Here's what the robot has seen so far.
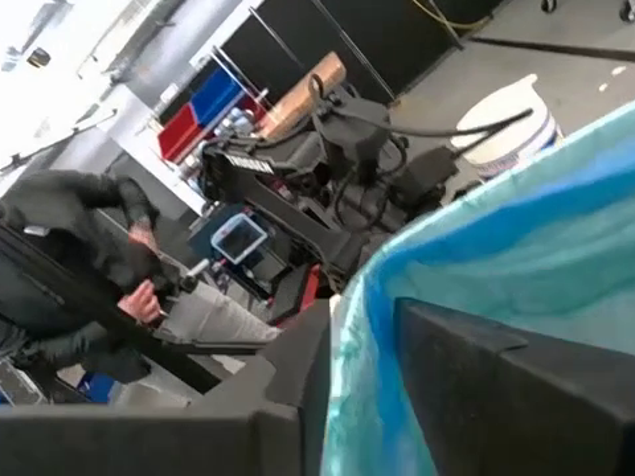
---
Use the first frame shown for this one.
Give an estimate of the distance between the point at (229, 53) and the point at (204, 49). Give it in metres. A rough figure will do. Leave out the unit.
0.3
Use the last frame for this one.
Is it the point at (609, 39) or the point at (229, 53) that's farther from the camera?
point at (229, 53)
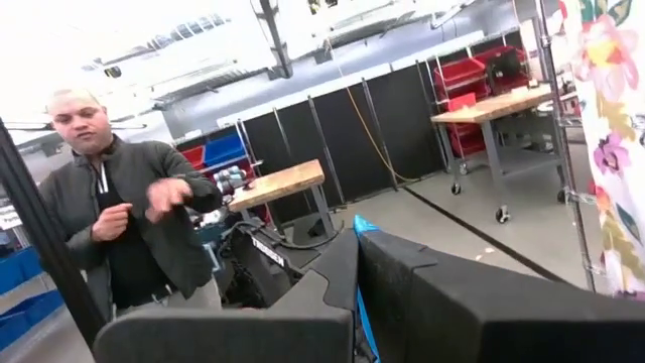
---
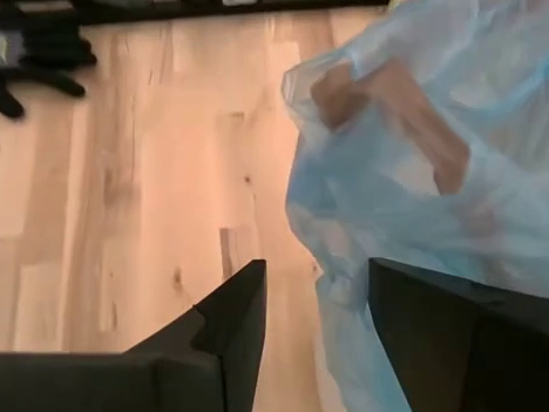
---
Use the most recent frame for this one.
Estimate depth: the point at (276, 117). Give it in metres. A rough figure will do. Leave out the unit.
0.5
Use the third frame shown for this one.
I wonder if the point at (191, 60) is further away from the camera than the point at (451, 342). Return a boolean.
True
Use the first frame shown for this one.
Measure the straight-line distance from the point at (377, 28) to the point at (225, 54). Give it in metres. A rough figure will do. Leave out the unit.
1.6
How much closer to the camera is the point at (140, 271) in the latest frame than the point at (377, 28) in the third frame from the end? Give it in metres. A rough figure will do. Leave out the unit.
3.9
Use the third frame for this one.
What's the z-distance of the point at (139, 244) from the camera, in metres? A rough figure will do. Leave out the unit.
0.4
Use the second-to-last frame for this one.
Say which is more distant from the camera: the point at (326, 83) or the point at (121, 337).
point at (326, 83)
